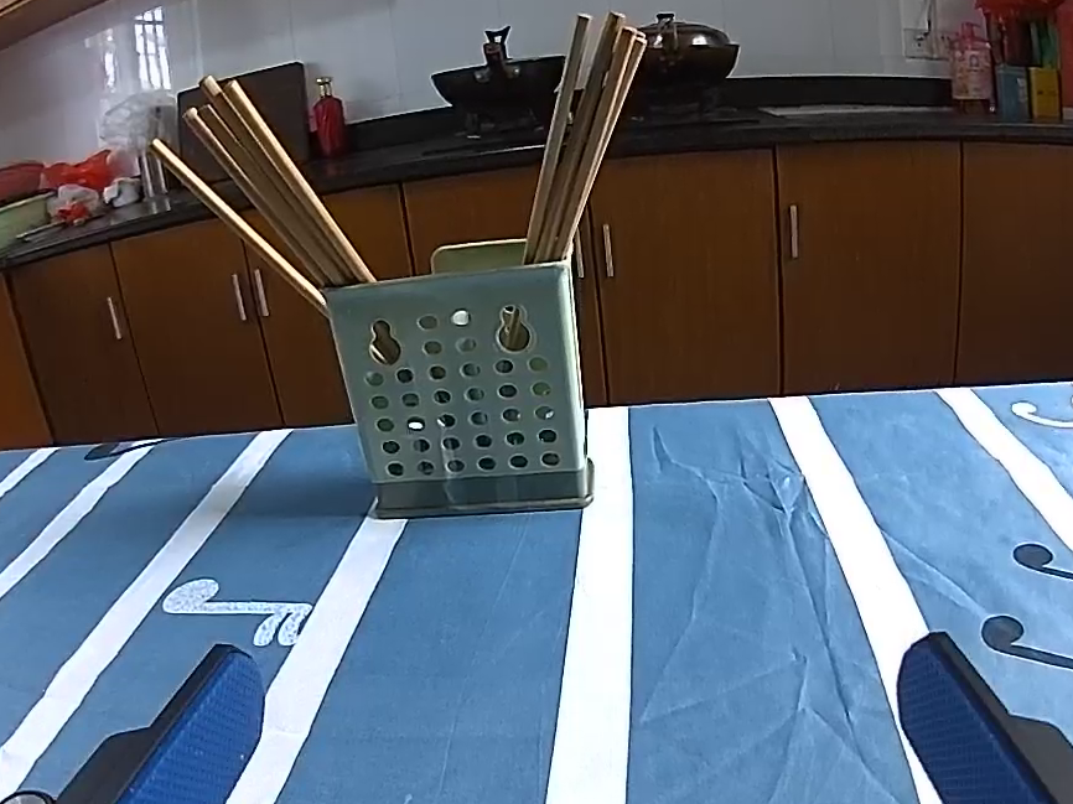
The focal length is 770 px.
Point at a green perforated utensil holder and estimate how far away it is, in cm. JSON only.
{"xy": [462, 379], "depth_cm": 40.5}
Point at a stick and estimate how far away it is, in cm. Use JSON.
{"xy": [573, 61], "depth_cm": 31.1}
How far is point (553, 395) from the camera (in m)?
0.409
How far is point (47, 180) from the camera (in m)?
1.866
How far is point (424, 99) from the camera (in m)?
1.928
